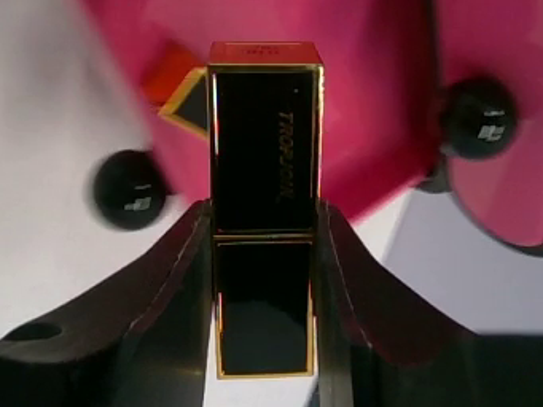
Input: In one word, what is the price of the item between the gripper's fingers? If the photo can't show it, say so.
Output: Unknown
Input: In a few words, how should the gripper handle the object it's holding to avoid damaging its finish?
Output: Grip it gently by the sides.
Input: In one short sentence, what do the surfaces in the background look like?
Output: There is a bright pink tray-like surface beside a plain whitish one.
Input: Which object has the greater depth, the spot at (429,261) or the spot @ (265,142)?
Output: the spot at (429,261)
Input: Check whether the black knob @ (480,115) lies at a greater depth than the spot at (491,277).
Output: no
